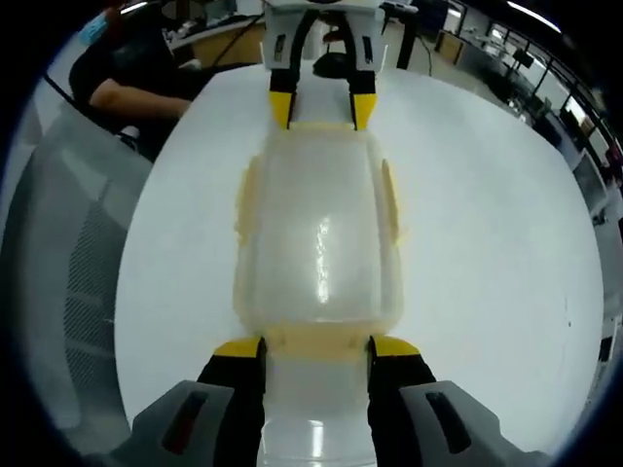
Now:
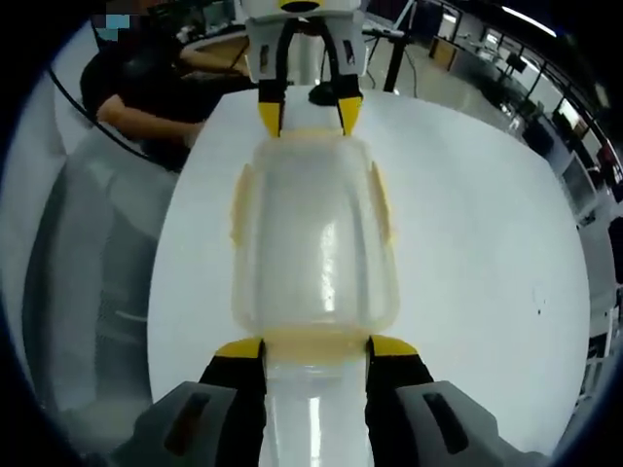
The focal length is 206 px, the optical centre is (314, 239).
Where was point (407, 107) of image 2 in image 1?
[422, 88]
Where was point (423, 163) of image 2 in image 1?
[451, 145]
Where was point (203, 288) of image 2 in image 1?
[173, 301]
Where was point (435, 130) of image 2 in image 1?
[457, 112]
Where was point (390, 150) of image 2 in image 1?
[412, 127]
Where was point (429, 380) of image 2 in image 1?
on the gripper
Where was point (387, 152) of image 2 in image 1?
[409, 129]
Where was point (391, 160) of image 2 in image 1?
[415, 138]
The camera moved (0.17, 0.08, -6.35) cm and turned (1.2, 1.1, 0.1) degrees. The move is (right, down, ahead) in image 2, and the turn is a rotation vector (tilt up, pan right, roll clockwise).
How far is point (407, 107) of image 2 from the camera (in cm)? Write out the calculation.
Match in image 1: (422, 88)
Lens distortion: too large to triangulate
Estimated depth ≈ 33.6 cm
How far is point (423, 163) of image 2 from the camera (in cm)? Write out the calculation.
Match in image 1: (451, 145)
Lens distortion: too large to triangulate
Estimated depth ≈ 26.8 cm
